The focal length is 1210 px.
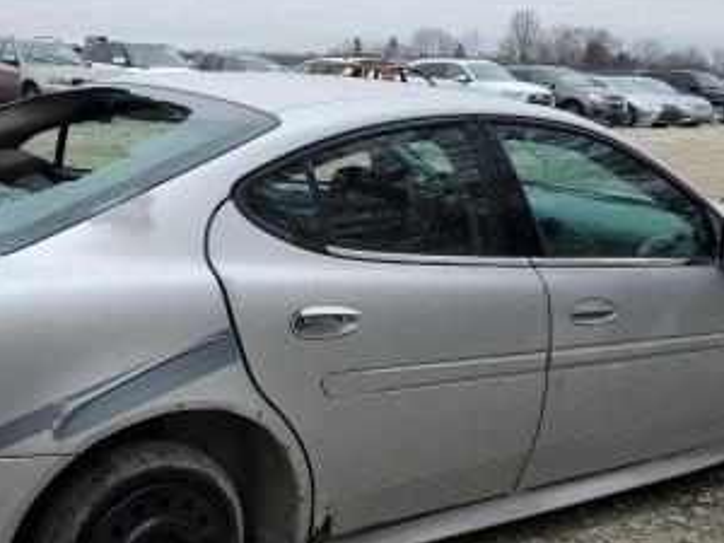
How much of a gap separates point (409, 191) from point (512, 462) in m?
0.84

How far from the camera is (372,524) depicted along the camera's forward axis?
129 inches

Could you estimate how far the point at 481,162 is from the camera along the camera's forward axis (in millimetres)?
3567

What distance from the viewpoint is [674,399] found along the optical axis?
398 centimetres

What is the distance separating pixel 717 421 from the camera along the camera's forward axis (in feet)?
13.8

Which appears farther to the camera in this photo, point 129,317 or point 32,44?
point 32,44

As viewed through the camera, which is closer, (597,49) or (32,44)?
(32,44)

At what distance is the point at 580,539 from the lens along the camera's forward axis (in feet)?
12.7

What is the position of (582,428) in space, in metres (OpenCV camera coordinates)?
(0.66, 0.47, 3.70)

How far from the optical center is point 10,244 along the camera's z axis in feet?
8.82

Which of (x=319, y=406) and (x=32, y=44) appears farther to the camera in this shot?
(x=32, y=44)

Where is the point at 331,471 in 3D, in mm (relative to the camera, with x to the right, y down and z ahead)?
(-76, 509, 3069)

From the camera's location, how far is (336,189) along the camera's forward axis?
3218 mm

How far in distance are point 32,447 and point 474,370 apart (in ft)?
4.28

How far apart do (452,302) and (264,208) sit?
23.3 inches

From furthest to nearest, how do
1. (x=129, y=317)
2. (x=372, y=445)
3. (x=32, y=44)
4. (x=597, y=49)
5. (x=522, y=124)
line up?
(x=597, y=49) > (x=32, y=44) > (x=522, y=124) > (x=372, y=445) > (x=129, y=317)

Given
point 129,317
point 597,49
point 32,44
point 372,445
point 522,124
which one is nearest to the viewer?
point 129,317

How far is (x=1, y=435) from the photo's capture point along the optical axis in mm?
2472

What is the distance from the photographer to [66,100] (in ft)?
12.1

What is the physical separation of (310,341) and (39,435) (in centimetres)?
74

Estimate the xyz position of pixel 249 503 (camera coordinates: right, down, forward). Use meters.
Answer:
(-0.29, 0.61, 3.14)

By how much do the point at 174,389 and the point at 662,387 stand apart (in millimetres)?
1813

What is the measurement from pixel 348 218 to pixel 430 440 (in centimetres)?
64
